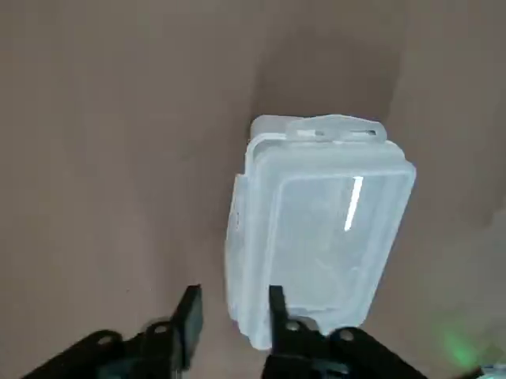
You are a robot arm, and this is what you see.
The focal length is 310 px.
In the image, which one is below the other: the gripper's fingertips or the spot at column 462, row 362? In the image, the spot at column 462, row 362 is below the gripper's fingertips.
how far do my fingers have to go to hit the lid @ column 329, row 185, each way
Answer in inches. Head 4.0 inches right, 1.3 inches up and 9.2 inches forward.
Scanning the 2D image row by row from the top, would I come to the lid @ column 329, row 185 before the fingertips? Yes.
